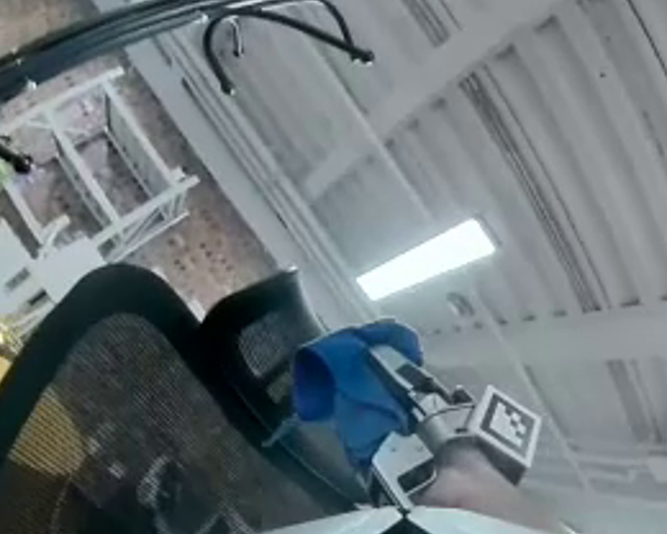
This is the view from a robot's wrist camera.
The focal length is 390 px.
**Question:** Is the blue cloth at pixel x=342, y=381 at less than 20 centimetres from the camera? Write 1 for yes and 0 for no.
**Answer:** 0

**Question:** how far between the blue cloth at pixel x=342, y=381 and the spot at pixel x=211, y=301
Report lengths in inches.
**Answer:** 107.8 inches.

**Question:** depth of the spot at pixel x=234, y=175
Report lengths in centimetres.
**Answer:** 320.8 centimetres.

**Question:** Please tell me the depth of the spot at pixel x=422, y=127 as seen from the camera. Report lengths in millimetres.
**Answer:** 2276 millimetres.

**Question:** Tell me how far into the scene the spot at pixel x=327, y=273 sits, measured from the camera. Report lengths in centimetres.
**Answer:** 323.6 centimetres.

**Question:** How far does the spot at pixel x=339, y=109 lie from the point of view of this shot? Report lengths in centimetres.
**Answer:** 254.1 centimetres.

